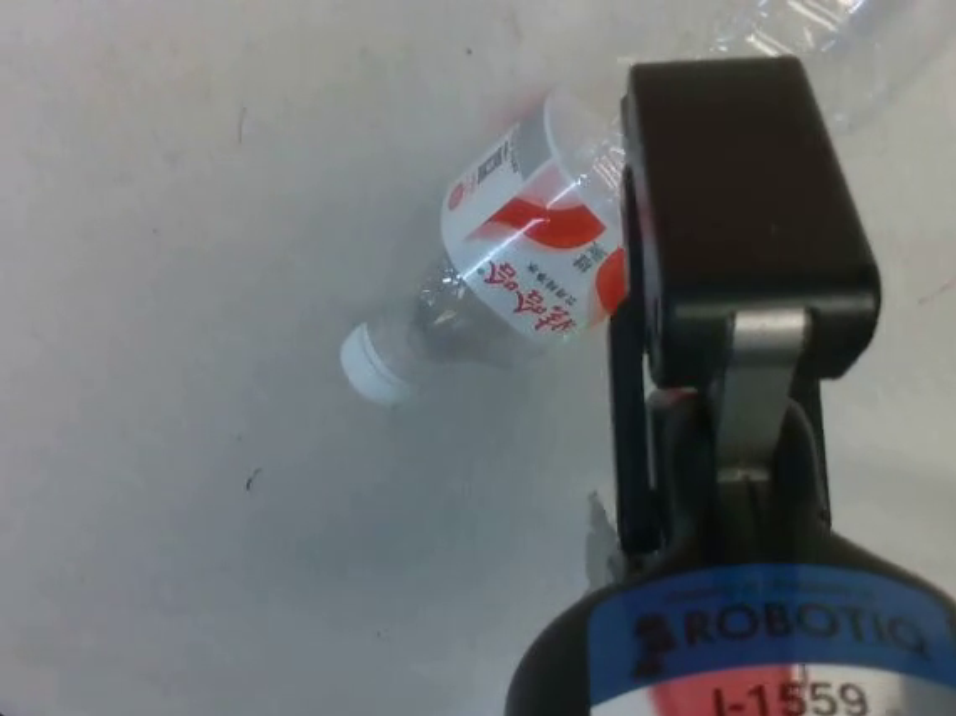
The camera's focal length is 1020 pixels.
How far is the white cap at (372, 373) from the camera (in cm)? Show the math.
Actual size ≈ 2.9 cm
Opposite edges: (347, 339), (395, 404)
Size in the image = sqrt((395 - 347)^2 + (404 - 339)^2) = 81 px
Depth = focal length * actual size / size in the image = 1020 * 2.9 / 81 = 36.5 cm
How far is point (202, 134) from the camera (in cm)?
34.8
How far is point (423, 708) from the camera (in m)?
0.58
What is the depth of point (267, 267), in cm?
38.4
